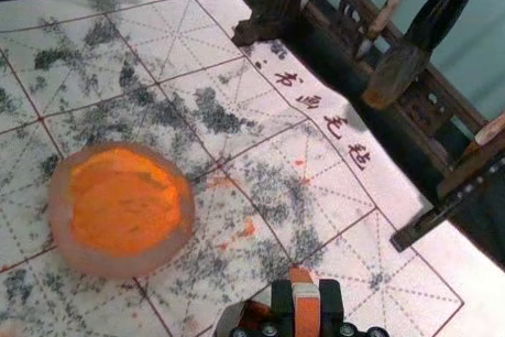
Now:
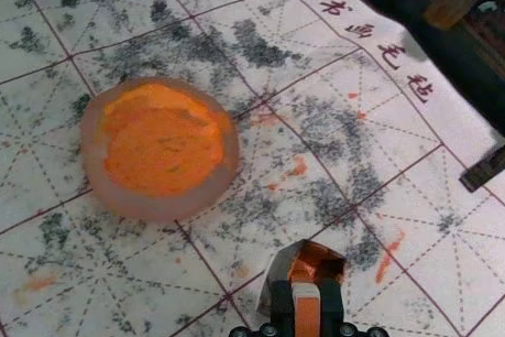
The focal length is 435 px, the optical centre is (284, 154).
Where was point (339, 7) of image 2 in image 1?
[291, 78]
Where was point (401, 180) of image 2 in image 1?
[338, 240]
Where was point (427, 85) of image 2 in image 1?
[365, 153]
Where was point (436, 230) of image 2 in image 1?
[367, 287]
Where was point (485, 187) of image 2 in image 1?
[412, 248]
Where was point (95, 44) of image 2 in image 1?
[65, 107]
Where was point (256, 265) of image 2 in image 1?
[206, 320]
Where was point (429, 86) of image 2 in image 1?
[367, 154]
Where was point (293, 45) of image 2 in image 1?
[248, 113]
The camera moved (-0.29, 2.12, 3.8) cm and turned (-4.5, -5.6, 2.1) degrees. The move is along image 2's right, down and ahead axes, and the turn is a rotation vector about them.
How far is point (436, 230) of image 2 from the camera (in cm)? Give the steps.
Same point in image 1: (367, 287)
Lens distortion: small
With the camera's turn undone = (367, 287) rotated by (4.5, 5.6, -2.1) degrees = (414, 249)
Disparity in x = 414 - 436 = -22 px
Pixels from centre = 414 - 284 = 130 px
Depth = (focal length × move right - pixels from centre × move ahead) / disparity = (435 × (-0.29) - 130 × 3.8) / (-22) = (-126.15 - 494) / (-22) = -620.15 / (-22) = 28.2 cm
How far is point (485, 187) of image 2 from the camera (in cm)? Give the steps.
Same point in image 1: (412, 248)
Lens distortion: small
With the camera's turn undone = (412, 248) rotated by (4.5, 5.6, -2.1) degrees = (460, 210)
Disparity in x = 460 - 485 = -25 px
Pixels from centre = 460 - 284 = 176 px
Depth = (focal length × move right - pixels from centre × move ahead) / disparity = (435 × (-0.29) - 176 × 3.8) / (-25) = (-126.15 - 668.8) / (-25) = -794.95 / (-25) = 31.8 cm
